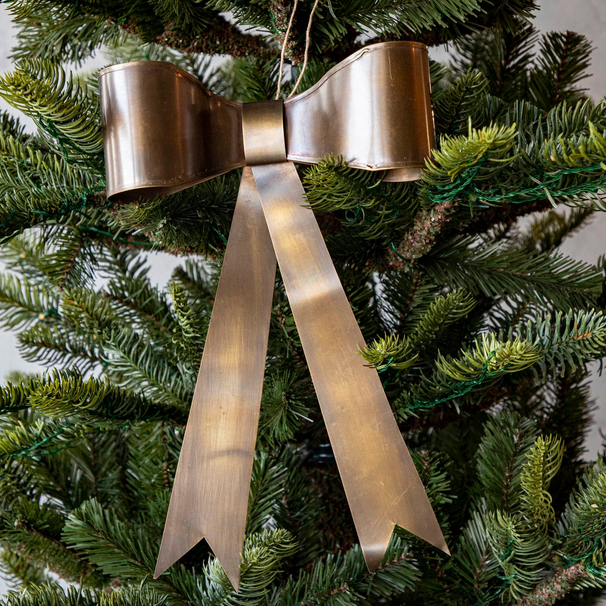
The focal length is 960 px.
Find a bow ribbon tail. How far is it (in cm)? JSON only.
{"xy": [226, 400], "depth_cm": 66.7}
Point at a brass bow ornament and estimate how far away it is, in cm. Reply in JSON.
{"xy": [265, 232], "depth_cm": 69.5}
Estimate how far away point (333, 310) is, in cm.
66.5
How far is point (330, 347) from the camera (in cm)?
66.0
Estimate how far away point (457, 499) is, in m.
0.789
